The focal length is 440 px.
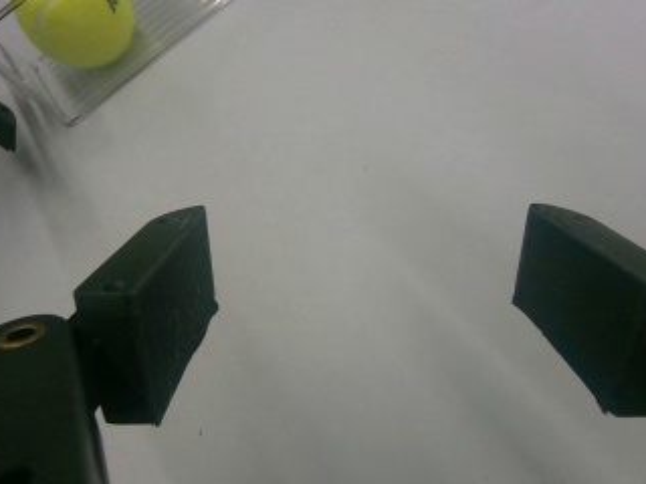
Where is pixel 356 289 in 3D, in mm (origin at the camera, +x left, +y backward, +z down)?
(-15, -189, 20)

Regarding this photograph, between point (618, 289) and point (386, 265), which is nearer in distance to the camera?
point (618, 289)

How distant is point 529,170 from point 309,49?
148mm

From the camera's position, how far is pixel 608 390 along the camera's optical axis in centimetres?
7.4

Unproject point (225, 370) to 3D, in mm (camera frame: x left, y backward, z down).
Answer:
(42, -191, 56)

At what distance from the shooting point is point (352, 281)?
0.191 meters

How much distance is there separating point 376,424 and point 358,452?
0.039ft

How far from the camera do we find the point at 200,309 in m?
0.095

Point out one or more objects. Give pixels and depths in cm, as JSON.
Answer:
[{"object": "ball", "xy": [77, 29], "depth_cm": 26.7}, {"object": "tray", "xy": [110, 77], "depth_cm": 30.5}]

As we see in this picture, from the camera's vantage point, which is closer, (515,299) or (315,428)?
(515,299)

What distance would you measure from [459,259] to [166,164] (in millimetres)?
174

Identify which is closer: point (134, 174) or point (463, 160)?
point (463, 160)

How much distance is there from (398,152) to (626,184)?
96 mm

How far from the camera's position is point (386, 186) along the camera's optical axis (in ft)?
0.675

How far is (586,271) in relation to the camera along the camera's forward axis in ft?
0.258

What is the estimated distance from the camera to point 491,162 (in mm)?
194

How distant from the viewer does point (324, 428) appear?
169 millimetres

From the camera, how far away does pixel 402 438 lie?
0.522 feet
